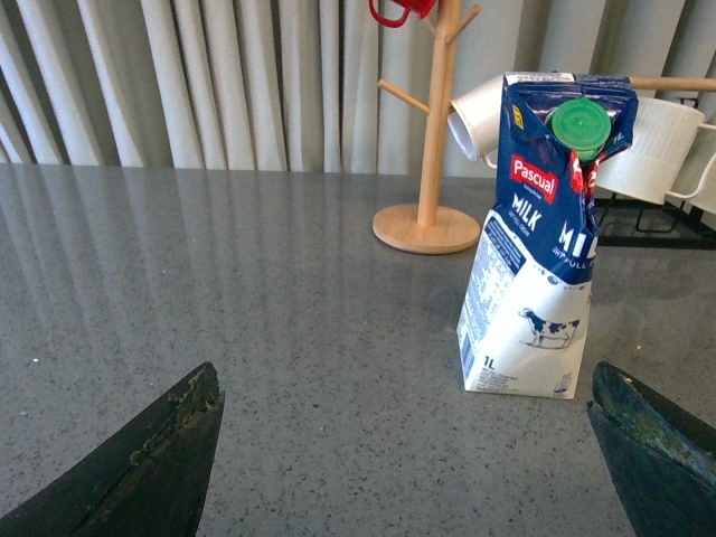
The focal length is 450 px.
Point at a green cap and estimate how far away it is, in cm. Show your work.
Position in the image: (580, 123)
Edges: (561, 105), (603, 145)
Size in the image = sqrt((603 - 561)**2 + (145 - 105)**2) = 58 px
True size ~ 3.1 cm
Depth = focal length * true size / size in the image = 450 * 3.1 / 58 = 24.1 cm
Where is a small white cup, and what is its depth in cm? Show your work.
Position in the image: (642, 172)
Edges: (635, 198), (670, 102)
Size in the image = sqrt((670 - 635)**2 + (198 - 102)**2) = 102 px
True size ~ 9.7 cm
Depth = focal length * true size / size in the image = 450 * 9.7 / 102 = 42.8 cm
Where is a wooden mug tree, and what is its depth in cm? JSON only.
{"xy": [423, 228], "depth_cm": 52.3}
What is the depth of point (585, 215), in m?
0.217
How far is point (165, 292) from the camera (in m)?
0.406
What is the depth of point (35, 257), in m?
0.452
